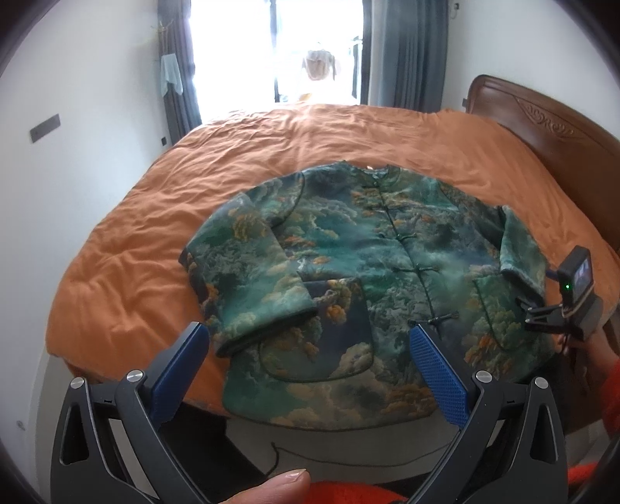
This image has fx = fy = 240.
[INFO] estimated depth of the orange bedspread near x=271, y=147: 80.1 cm
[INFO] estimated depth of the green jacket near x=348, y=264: 36.6 cm
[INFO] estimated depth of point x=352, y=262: 37.0 cm
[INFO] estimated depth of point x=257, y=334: 27.7 cm
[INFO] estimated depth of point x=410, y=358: 26.0 cm
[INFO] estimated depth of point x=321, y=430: 22.4 cm
